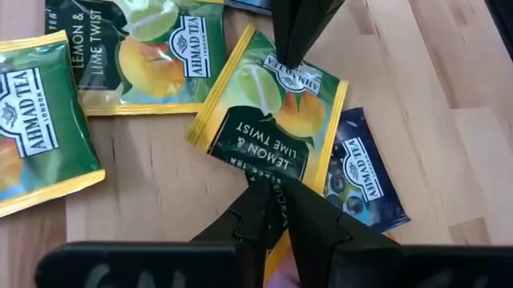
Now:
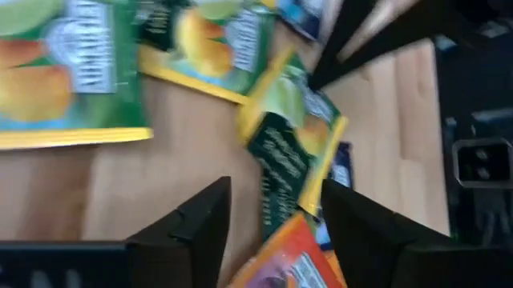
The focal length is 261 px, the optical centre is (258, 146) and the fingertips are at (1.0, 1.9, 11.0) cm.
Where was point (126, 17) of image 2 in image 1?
[55, 73]
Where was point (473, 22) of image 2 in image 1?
out of view
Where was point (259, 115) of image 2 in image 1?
[219, 115]
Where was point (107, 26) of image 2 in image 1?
[38, 88]
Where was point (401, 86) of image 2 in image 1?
[426, 23]
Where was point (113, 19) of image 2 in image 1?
[41, 80]
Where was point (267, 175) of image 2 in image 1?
[251, 175]
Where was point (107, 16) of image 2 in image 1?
[36, 78]
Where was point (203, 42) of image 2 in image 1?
[146, 66]
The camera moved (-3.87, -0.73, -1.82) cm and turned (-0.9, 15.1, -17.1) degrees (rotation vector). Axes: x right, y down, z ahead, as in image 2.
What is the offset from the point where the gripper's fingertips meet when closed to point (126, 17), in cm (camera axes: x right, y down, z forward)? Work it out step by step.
Same point in image 1: (55, 73)
Lens distortion: small
With the camera's turn undone = (55, 73) rotated by (0.9, -15.1, 17.1) degrees = (-43, -39)
Parallax in x = -43 - 126 = -169 px
Pixels from centre = -43 - 258 = -301 px
Depth = (focal length · move right - pixels from centre · move ahead) / parallax = (261 · (-3.87) - (-301) · (-1.82)) / (-169) = (-1010.07 - 547.82) / (-169) = -1557.89 / (-169) = 9.2 cm
Right of the camera = (x - centre x) · depth / focal length = (126 - 258) · 9.2 / 261 = -4.7 cm
Down from the camera = (y - centre y) · depth / focal length = (17 - 146) · 9.2 / 261 = -4.5 cm
From the fingertips = (right, down, depth) - fingertips = (-4.7, -4.5, 9.2) - (1.0, 1.9, 11.0) = (-5.7, -6.4, -1.8) cm
Would the fingertips close on that exact spot? no
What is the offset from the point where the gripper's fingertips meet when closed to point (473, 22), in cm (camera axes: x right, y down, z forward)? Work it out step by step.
Same point in image 1: out of view, so can't triangulate
Depth ≈ 10.8 cm
Right of the camera ≈ 9.0 cm
Down from the camera ≈ -5.3 cm
From the fingertips = (right, down, depth) - fingertips = (9.0, -5.3, 10.8) - (1.0, 1.9, 11.0) = (8.0, -7.2, -0.2) cm
Would the fingertips close on that exact spot? no
